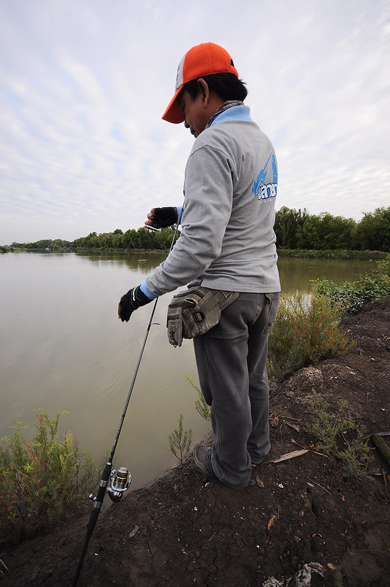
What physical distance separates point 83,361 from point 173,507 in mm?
3526

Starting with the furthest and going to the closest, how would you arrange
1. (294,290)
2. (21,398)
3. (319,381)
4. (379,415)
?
(294,290)
(21,398)
(319,381)
(379,415)

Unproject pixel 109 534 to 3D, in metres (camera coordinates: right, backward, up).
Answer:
(-0.49, -1.46, -1.37)

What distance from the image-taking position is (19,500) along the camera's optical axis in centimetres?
157

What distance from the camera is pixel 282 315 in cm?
377

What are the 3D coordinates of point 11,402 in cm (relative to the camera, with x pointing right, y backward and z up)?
(-242, -338, -144)

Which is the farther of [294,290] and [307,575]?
[294,290]

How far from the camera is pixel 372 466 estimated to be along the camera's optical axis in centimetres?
177

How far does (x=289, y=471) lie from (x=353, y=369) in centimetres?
173

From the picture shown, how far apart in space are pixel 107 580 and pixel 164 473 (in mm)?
1135

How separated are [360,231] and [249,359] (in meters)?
39.7

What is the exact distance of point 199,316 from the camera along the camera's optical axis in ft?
4.06

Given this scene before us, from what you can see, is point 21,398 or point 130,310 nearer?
point 130,310

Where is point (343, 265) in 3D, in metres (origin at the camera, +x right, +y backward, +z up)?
(11.94, -20.64, 2.28)

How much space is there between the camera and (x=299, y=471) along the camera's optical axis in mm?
1743

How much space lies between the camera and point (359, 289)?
6605mm

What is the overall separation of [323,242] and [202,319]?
43187mm

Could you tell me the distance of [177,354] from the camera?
484 cm

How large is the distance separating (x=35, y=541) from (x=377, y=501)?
6.79ft

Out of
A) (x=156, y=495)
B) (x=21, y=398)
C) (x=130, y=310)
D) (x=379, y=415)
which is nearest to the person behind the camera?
(x=130, y=310)

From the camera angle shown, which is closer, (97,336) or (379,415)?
(379,415)

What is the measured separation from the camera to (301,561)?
128 centimetres

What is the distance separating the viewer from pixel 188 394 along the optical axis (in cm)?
357
